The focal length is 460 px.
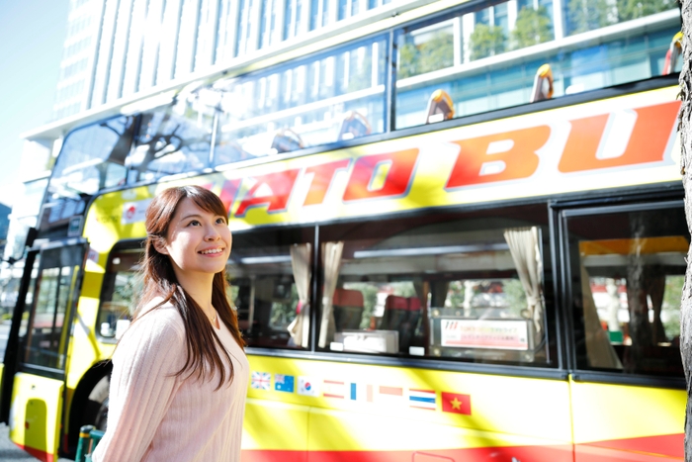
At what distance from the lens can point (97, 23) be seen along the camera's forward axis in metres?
56.1

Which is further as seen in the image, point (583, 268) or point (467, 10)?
point (467, 10)

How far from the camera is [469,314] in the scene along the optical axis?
2.79 m

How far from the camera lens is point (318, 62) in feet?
11.7

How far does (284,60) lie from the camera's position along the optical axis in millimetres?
3688

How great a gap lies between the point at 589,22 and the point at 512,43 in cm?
48

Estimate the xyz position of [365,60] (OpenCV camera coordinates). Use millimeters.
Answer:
(142, -1250, 3346)

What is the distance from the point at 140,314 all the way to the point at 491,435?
6.17ft

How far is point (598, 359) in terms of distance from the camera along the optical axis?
7.54 ft

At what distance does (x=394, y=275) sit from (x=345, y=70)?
5.73ft

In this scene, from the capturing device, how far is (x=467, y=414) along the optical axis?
2.33 metres

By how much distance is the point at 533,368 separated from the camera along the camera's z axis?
2244 mm

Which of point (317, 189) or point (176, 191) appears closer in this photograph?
point (176, 191)

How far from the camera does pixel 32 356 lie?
437cm

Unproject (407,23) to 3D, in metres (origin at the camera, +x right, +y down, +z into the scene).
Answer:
(0.43, -1.44, 3.16)

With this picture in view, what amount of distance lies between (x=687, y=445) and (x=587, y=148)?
1.53m

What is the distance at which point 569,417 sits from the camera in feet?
6.87

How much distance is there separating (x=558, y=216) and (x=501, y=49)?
1467 mm

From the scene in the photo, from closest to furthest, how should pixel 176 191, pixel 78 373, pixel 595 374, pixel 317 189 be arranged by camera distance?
pixel 176 191, pixel 595 374, pixel 317 189, pixel 78 373

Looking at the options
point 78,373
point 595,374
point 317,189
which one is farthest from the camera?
point 78,373

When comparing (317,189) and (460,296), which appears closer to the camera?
(317,189)

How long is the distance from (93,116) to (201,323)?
491cm

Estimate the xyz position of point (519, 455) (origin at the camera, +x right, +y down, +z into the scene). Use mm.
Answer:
(824, 1066, 2162)
